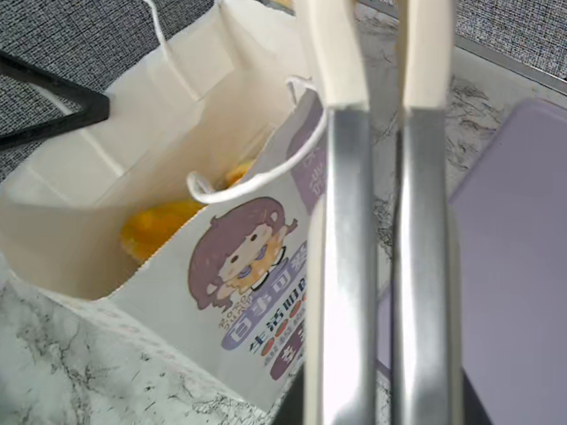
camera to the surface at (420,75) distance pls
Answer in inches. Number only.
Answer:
3
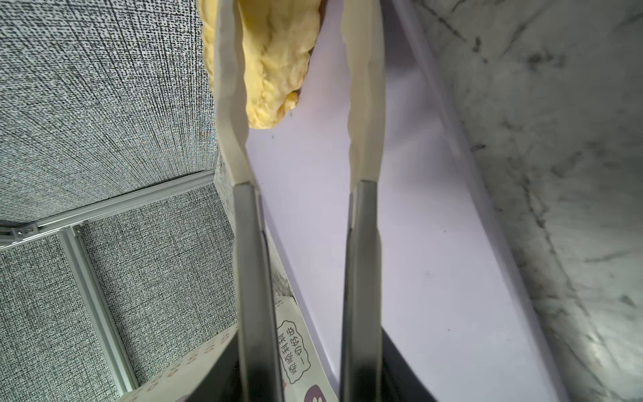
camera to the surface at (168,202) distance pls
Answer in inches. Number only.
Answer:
29
